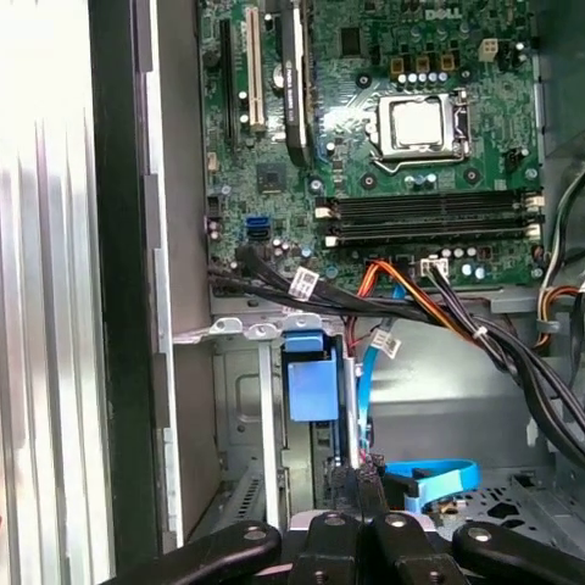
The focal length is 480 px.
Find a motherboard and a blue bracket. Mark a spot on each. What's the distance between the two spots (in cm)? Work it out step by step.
Motherboard: pixel (371, 128), depth ~ 35.2 cm
Blue bracket: pixel (446, 475), depth ~ 17.9 cm
Offset across the image ~ 19.1 cm
Depth offset = 35.2 - 17.9 = 17.3 cm
Distance = sqrt(offset across the image**2 + depth offset**2) = sqrt(19.1**2 + 17.3**2) = 25.8 cm
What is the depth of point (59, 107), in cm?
37.8
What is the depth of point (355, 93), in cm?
35.4
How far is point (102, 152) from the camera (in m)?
0.198
